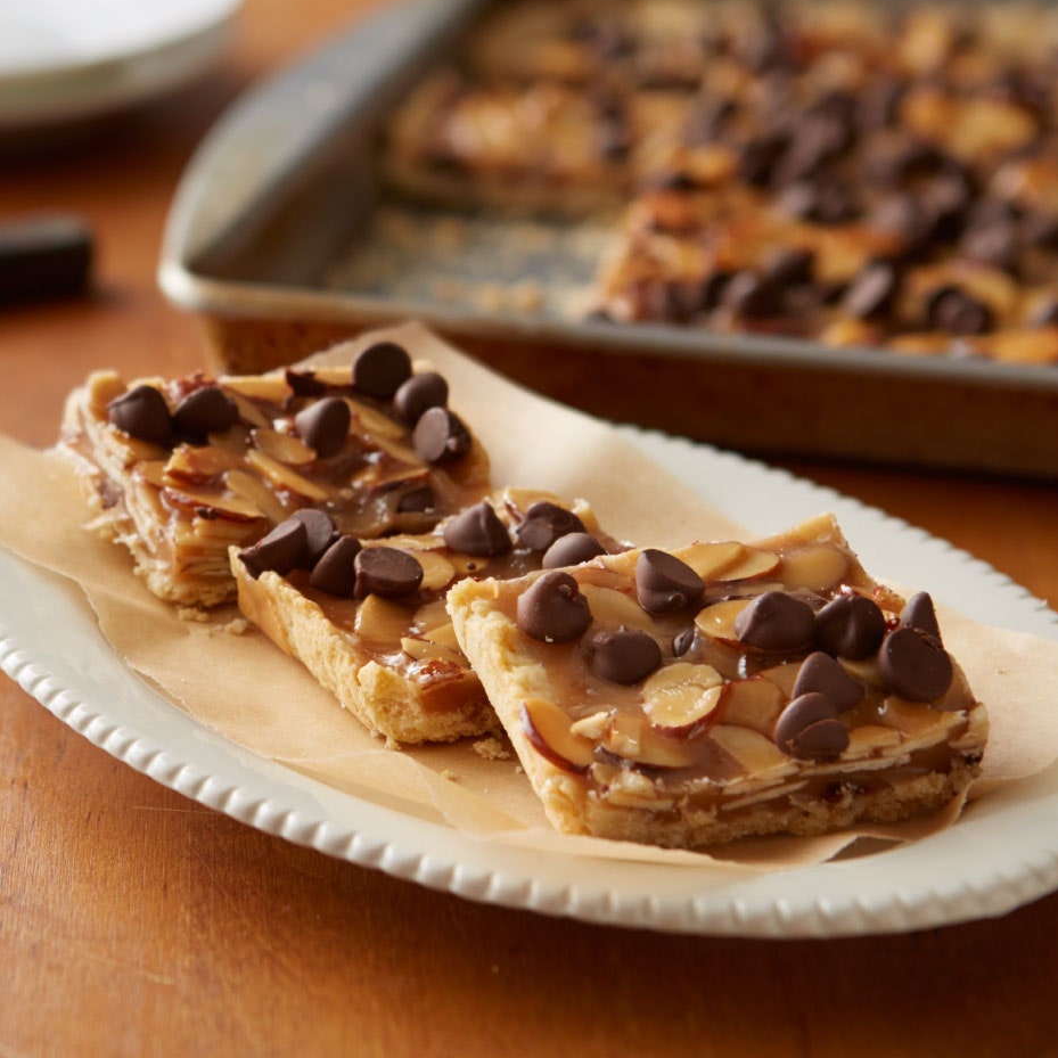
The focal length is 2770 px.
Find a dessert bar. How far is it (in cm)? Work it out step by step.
Position in the image: (724, 691)
Opposite edges: (472, 665), (987, 722)
Apparent size = √((987 − 472)² + (722 − 665)²) = 518 px
Actual size ≈ 8.0 cm
Distance = focal length × actual size / apparent size = 2770 × 8.0 / 518 = 42.8 cm
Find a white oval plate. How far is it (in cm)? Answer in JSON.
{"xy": [584, 886], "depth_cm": 40.4}
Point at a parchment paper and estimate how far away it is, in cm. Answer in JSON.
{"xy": [453, 772], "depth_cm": 44.3}
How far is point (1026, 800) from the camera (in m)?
0.42
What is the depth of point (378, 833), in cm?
41.4
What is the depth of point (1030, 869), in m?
0.41
